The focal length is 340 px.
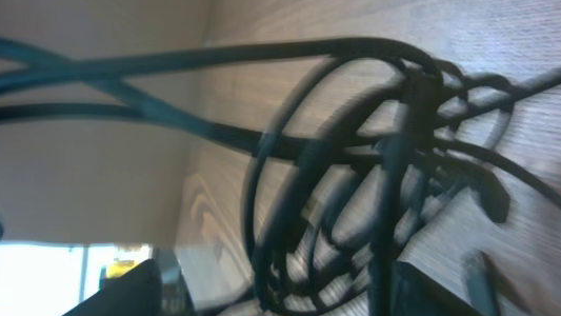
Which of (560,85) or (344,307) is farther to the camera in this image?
(344,307)

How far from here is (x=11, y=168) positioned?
2.248ft

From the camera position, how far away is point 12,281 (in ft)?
6.55

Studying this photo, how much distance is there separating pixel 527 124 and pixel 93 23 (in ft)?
2.50

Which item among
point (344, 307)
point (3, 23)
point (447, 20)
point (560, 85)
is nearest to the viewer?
point (560, 85)

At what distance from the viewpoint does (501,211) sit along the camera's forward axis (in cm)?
17.6

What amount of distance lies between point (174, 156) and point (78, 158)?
200mm

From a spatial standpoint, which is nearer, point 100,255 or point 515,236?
point 515,236

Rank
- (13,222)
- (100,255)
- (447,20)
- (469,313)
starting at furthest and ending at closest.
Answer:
1. (100,255)
2. (13,222)
3. (447,20)
4. (469,313)

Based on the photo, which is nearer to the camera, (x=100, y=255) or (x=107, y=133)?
(x=107, y=133)

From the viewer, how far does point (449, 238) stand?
0.20 metres

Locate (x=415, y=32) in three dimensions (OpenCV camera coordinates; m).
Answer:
(0.096, -0.090, 0.241)

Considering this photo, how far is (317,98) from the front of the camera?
1.135ft

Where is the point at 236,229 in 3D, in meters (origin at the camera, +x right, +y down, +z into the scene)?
(-0.065, 0.104, 0.504)

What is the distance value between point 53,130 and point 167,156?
237mm

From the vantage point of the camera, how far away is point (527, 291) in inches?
6.56

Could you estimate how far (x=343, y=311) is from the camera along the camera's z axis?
0.28 metres

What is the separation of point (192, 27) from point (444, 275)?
2.374 ft

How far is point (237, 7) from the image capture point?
0.60 m

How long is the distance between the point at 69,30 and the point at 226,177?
45.4 centimetres

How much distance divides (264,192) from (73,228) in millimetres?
569

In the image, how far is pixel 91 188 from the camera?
75.5 cm

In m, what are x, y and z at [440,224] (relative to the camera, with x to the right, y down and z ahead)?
(0.099, 0.041, 0.211)
